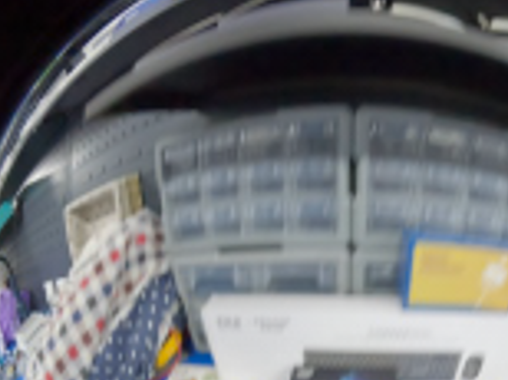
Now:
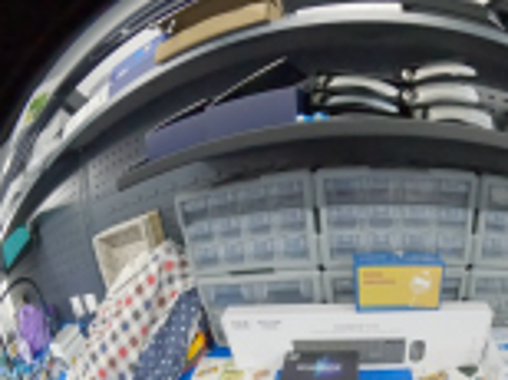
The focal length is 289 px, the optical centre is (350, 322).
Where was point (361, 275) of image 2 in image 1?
[417, 257]
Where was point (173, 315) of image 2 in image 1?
[139, 306]
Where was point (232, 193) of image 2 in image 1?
[234, 133]
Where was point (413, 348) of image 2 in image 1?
[469, 364]
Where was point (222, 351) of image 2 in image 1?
[203, 359]
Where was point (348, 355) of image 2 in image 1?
[383, 372]
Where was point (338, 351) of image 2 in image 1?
[369, 367]
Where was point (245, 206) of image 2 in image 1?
[250, 153]
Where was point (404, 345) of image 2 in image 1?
[458, 359]
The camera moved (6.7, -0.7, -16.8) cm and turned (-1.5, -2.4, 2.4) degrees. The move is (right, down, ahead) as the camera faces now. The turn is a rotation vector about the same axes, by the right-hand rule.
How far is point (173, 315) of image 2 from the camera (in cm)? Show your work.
Same point in image 1: (139, 306)
Lens distortion: too large to triangulate
Depth ~ 55.8 cm
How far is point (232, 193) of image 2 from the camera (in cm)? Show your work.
Same point in image 1: (234, 133)
Lens distortion: too large to triangulate
Depth ~ 45.5 cm
